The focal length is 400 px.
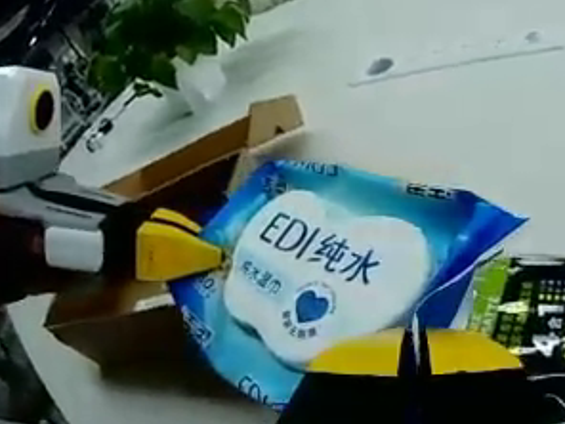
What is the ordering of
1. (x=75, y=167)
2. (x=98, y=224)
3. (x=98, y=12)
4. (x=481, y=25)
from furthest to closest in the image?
(x=98, y=12)
(x=75, y=167)
(x=481, y=25)
(x=98, y=224)

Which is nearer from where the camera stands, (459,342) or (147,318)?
(459,342)

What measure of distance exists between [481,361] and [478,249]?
48 millimetres

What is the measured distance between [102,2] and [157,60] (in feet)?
19.843

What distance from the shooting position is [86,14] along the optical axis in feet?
17.160

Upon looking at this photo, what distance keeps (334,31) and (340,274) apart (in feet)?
2.243

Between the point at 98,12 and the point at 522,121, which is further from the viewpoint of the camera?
the point at 98,12

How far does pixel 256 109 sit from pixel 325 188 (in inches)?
7.92

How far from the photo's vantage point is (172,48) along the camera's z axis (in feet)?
2.313

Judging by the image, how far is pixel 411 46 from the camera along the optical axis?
50.9 centimetres

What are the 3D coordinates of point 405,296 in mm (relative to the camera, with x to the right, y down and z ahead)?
(40, 29, 130)

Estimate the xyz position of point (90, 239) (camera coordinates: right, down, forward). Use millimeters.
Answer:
(-100, 17, 190)

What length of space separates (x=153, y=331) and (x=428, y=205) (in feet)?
0.897

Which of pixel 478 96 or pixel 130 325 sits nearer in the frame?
pixel 130 325

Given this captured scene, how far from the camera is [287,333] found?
0.499 ft

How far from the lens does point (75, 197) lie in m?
0.229

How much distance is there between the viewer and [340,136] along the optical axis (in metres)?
0.453

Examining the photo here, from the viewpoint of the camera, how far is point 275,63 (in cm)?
77.1

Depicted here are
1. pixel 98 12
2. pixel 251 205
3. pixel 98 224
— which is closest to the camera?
pixel 98 224

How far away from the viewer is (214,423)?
0.301 m

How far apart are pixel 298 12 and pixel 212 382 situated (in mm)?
947

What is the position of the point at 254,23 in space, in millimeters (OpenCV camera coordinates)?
(-115, -578, 1180)

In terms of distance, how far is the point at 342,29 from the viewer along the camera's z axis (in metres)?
0.707
